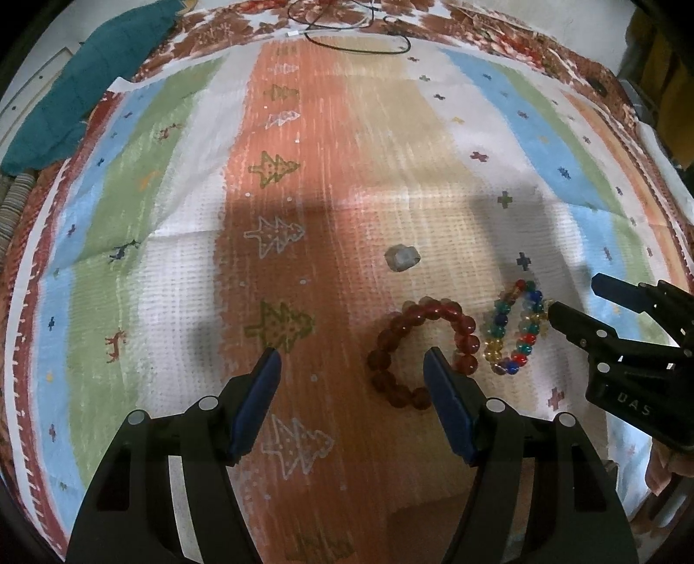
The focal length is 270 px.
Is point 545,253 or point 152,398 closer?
point 152,398

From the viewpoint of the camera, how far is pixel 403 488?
4.89 inches

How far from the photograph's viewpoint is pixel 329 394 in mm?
141

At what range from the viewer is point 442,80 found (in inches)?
10.63

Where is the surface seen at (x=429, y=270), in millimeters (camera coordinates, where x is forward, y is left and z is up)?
(174, -52, 11)

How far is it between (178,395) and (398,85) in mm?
375

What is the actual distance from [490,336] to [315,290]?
121 mm

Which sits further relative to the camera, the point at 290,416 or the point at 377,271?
the point at 377,271

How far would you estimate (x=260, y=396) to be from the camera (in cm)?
8.8

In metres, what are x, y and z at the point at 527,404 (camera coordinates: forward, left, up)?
(0.146, -0.125, -0.084)

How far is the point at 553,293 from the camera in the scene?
17.3cm

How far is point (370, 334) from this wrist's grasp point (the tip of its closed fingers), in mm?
29

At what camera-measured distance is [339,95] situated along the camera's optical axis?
23.7 centimetres

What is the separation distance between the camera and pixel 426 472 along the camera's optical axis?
129mm

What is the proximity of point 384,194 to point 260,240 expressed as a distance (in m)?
0.10

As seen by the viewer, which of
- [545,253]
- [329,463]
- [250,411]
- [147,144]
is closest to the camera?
[250,411]

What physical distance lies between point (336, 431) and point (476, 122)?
325 millimetres

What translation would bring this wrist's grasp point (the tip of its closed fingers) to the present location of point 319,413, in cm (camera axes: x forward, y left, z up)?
(0.5, 1.8, -3.6)

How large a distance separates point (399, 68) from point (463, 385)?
383 millimetres

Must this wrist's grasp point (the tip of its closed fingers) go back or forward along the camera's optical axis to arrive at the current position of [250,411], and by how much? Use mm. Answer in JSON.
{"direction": "back", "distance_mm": 52}

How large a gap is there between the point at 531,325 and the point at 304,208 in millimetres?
189

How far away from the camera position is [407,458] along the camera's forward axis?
13.1 centimetres

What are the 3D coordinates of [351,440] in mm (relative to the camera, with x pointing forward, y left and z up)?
(132, 0, -86)

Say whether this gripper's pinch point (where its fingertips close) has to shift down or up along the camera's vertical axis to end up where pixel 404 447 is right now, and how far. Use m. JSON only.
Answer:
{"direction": "down", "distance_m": 0.059}

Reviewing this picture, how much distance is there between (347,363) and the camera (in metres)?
0.15

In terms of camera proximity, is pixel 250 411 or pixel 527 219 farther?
pixel 527 219

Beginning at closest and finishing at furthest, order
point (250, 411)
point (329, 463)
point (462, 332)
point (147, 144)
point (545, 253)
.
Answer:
1. point (250, 411)
2. point (329, 463)
3. point (462, 332)
4. point (545, 253)
5. point (147, 144)
